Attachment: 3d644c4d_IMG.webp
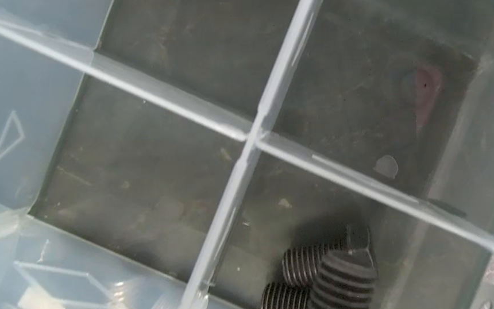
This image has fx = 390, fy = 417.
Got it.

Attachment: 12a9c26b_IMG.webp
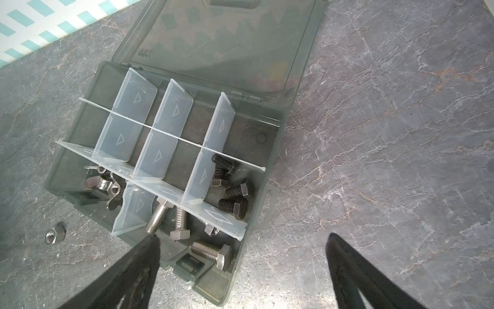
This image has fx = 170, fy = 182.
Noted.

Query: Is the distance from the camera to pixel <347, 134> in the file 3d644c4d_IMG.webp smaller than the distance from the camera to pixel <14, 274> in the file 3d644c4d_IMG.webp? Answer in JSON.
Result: {"answer": false}
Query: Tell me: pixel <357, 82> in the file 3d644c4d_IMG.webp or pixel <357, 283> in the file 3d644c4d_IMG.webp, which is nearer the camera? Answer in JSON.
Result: {"answer": "pixel <357, 283> in the file 3d644c4d_IMG.webp"}
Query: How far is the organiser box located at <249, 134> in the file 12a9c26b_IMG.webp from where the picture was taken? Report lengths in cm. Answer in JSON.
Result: {"answer_cm": 23.9}
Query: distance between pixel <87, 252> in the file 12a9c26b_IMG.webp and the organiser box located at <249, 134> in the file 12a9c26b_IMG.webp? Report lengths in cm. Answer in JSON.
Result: {"answer_cm": 30.3}
